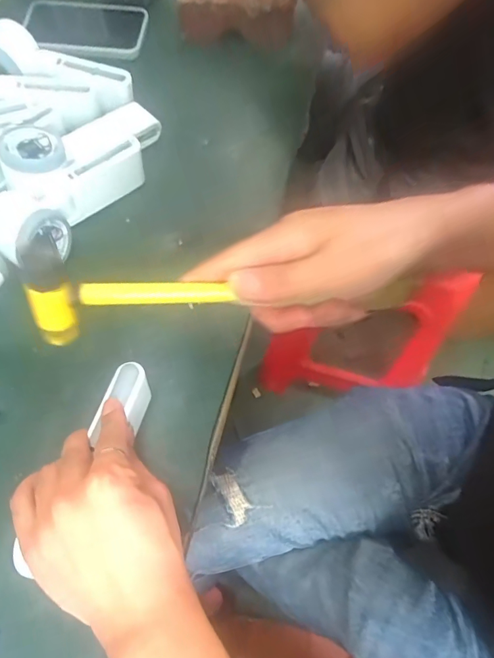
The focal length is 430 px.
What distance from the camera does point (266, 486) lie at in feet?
1.322

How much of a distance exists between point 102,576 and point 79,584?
0.050 ft

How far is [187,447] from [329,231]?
18.6 centimetres

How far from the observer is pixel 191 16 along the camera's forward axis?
574mm

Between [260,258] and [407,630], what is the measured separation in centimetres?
34.5

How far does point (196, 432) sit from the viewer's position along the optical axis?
13.39 inches

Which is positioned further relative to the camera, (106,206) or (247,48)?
(247,48)

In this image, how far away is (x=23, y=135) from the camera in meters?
0.427

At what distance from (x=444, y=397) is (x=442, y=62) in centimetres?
32.7

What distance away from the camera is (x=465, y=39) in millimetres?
502

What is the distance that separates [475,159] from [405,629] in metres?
0.527

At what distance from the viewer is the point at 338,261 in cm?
28.0

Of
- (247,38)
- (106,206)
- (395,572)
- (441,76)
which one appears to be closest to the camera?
(395,572)

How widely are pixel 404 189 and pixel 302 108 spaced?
6.66 inches

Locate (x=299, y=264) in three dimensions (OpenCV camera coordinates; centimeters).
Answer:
(3.0, -3.3, 28.6)

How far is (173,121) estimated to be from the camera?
50.3 centimetres

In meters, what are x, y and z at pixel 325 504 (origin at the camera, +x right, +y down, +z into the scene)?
(0.077, 0.178, 0.406)

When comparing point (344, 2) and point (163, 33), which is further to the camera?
point (163, 33)

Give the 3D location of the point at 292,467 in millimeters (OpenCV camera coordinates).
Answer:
(44, 142, 411)

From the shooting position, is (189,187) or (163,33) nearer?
(189,187)

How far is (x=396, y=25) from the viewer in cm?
45.7

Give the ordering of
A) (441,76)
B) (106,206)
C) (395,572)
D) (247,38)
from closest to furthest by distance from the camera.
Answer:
(395,572) → (106,206) → (441,76) → (247,38)

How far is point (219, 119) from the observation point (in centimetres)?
51.7
